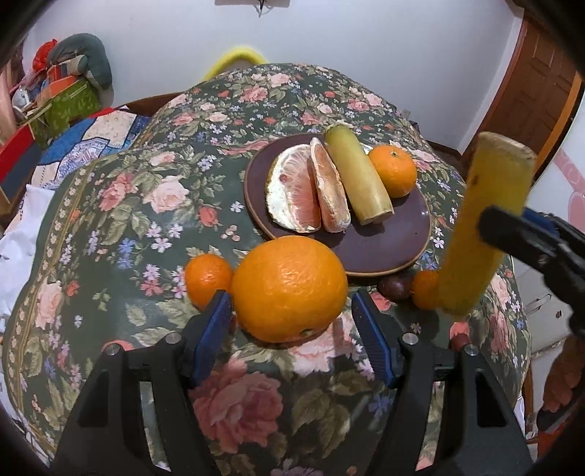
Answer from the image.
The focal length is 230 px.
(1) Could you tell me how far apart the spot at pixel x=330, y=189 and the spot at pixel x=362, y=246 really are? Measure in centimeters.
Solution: The Euclidean distance from the spot at pixel x=330, y=189 to the spot at pixel x=362, y=246 measures 5.7 centimeters.
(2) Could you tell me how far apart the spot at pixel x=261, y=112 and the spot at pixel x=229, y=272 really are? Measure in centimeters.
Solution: The Euclidean distance from the spot at pixel x=261, y=112 to the spot at pixel x=229, y=272 measures 37.6 centimeters.
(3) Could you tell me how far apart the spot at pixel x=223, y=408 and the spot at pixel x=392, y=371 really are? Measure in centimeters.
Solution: The Euclidean distance from the spot at pixel x=223, y=408 to the spot at pixel x=392, y=371 measures 9.5 centimeters.
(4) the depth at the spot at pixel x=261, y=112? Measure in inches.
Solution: The estimated depth of the spot at pixel x=261, y=112 from the camera is 15.6 inches.
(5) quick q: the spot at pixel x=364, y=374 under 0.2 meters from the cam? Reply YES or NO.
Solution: YES
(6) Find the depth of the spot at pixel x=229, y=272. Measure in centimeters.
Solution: The camera sees the spot at pixel x=229, y=272 at a depth of 13.2 centimeters.
